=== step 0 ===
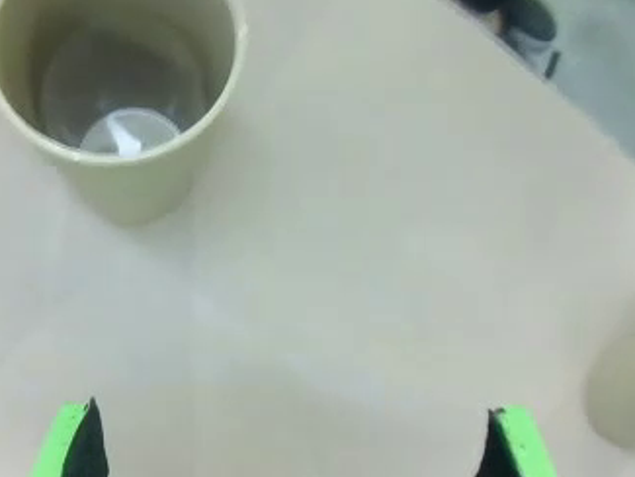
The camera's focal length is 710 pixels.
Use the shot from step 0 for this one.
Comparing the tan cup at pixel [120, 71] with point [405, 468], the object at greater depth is point [405, 468].
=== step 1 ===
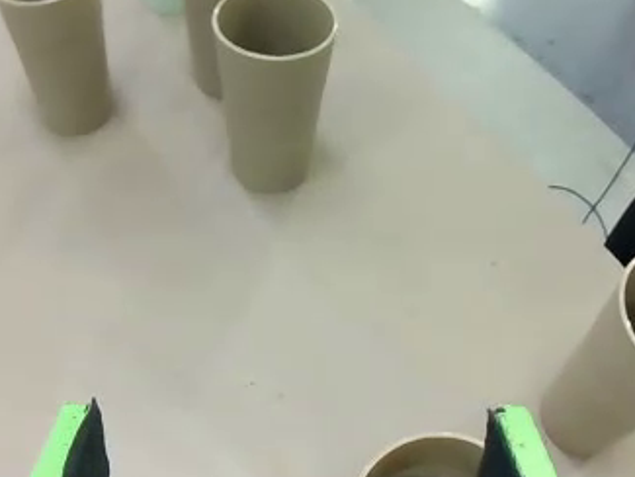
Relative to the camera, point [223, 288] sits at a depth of 54.2 cm.
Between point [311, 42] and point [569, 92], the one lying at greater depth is point [569, 92].
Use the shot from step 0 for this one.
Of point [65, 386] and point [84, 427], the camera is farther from point [65, 386].
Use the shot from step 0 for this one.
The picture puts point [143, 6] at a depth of 26.4 cm.
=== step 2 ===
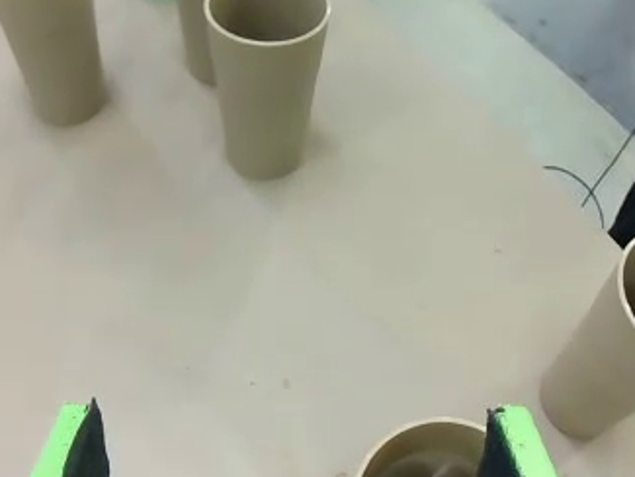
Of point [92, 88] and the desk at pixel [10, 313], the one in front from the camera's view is the desk at pixel [10, 313].
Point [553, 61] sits 206.9 cm from the camera.
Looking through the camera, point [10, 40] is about 51.4 cm away.
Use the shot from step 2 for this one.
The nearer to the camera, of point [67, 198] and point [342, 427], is point [342, 427].
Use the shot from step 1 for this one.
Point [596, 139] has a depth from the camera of 195.2 cm.
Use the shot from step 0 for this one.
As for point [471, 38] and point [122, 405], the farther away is point [471, 38].
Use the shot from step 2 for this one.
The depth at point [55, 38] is 51.2 cm.
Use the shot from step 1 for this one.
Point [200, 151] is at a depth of 61.6 cm.
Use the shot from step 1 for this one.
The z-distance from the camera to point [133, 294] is 53.1 cm.
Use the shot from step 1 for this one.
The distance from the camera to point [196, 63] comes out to 63.1 cm.
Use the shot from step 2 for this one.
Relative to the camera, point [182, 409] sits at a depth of 48.0 cm.
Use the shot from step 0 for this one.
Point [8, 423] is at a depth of 34.1 cm.
